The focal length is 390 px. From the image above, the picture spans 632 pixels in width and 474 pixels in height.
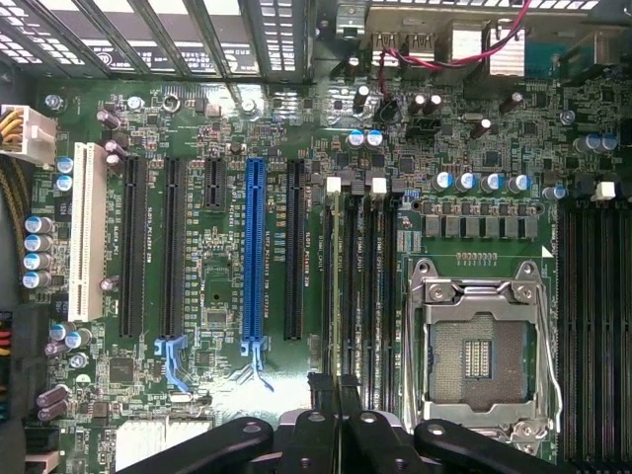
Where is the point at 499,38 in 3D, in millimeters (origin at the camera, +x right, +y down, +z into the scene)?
(85, -94, 178)

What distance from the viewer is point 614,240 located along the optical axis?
0.205 metres

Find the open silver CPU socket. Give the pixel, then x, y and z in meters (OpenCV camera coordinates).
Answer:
(478, 355), at (0.085, 0.059, 0.200)

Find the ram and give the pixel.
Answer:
(335, 296)

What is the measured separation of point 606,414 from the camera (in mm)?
202

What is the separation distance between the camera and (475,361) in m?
0.200

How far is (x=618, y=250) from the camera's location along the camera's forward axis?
0.205 metres

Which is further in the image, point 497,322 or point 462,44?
point 497,322

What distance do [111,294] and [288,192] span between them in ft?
0.344

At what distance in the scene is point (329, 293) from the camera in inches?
7.91

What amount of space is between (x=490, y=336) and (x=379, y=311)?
59mm

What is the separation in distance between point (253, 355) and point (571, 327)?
16.7 cm

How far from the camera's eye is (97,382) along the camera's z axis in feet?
0.643

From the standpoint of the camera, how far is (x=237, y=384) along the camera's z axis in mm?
198

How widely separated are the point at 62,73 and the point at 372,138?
0.162 metres

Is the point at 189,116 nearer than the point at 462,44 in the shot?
No

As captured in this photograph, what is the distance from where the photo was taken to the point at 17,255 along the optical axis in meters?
0.193

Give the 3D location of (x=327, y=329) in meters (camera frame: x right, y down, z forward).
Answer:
(0.006, 0.045, 0.200)
